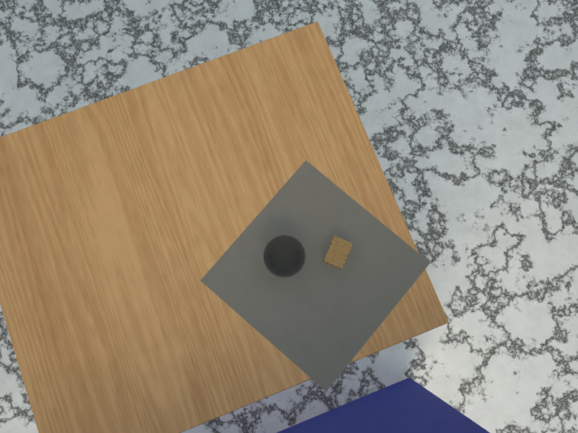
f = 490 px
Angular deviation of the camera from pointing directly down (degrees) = 9
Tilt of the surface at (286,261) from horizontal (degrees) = 0
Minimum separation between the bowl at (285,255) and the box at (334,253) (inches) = 1.7
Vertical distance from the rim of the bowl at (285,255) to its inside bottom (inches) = 1.8
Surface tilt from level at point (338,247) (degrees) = 0
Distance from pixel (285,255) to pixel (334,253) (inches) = 4.3
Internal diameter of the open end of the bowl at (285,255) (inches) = 3.5
